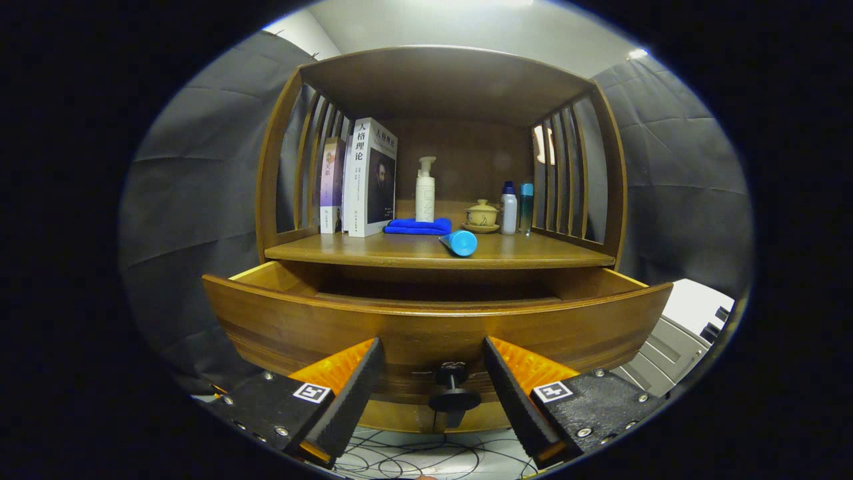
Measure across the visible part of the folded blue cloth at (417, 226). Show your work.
True size ≈ 13.7 cm
Opposite edges: (385, 226), (451, 226)
Apparent size = 451 - 385 = 66 px
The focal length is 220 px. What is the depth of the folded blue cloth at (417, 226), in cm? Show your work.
Distance from the camera = focal length * true size / apparent size = 220 * 13.7 / 66 = 45.7 cm
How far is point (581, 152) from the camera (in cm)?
30.6
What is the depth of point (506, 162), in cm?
56.1
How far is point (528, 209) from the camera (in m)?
0.49
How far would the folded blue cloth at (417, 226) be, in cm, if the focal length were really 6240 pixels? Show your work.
Distance from the camera = focal length * true size / apparent size = 6240 * 13.7 / 66 = 1295.3 cm
